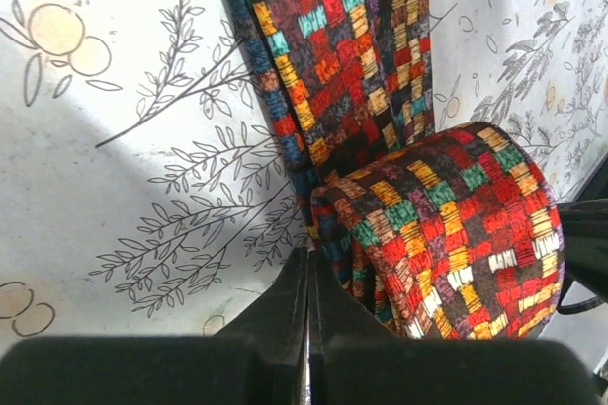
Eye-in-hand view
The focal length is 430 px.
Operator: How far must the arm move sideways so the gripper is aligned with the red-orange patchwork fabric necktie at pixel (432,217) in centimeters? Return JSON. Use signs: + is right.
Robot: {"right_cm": 3.3}
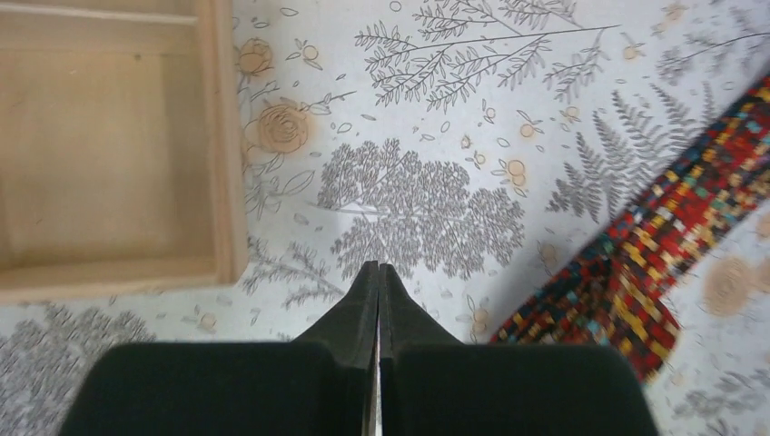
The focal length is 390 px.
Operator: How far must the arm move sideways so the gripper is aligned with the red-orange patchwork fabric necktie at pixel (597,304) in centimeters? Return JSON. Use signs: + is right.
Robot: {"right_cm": 11.7}
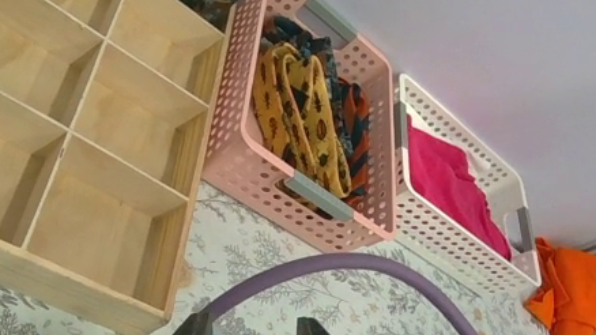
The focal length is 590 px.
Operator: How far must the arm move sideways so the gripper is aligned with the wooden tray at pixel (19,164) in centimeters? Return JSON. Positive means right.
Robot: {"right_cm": -18.6}
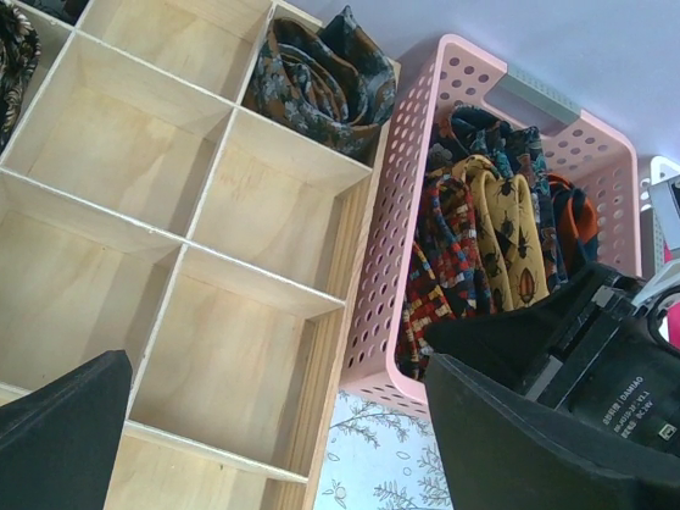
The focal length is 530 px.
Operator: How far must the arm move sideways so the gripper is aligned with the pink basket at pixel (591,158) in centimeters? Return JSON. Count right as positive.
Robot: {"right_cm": 27.6}
